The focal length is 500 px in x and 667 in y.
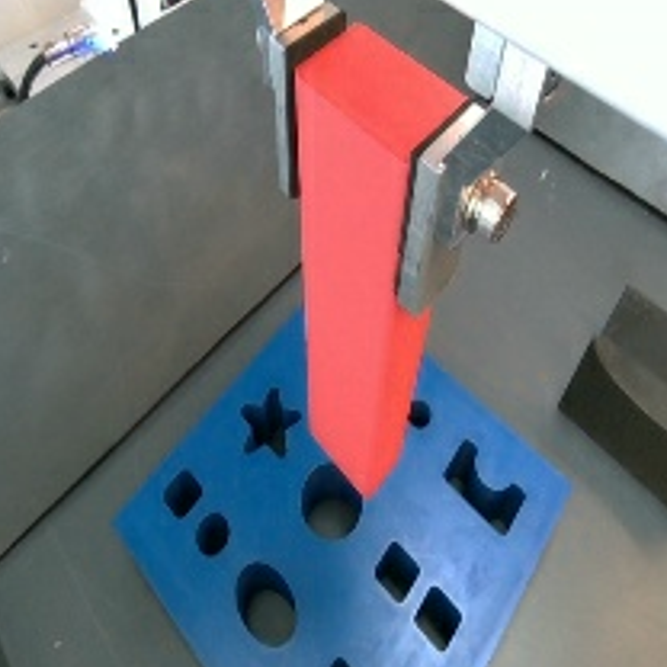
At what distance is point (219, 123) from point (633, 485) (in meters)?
0.418

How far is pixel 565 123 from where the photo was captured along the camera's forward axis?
22.71 inches

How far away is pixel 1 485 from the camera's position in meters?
0.374

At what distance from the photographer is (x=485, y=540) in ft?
1.092

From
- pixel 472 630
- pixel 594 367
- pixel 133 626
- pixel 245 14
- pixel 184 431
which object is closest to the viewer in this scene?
pixel 472 630

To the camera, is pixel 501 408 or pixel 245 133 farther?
pixel 245 133

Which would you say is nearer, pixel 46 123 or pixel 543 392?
pixel 46 123

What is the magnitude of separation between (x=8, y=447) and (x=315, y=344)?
0.309m

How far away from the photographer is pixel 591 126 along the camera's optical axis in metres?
0.559

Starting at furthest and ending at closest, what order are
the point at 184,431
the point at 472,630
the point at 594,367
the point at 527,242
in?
the point at 527,242, the point at 184,431, the point at 594,367, the point at 472,630

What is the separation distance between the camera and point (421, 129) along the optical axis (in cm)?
11.7

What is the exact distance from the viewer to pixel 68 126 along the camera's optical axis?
387 millimetres

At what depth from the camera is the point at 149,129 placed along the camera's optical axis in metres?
0.419

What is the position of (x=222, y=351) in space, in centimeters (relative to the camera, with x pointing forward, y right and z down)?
(46.5, -10.2, 1.2)

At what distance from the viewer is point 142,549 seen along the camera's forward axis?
33.3cm

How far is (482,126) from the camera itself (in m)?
0.104

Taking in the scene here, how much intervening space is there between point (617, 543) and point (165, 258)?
400 millimetres

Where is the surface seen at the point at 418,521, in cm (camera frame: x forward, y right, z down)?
(34.0, 5.7, 9.5)

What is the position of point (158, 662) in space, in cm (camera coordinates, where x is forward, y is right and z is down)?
(34.8, -12.1, 17.1)

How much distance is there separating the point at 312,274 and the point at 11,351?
315 millimetres

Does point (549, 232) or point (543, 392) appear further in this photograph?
point (549, 232)

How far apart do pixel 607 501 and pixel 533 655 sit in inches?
4.45

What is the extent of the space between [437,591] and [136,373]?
272 millimetres
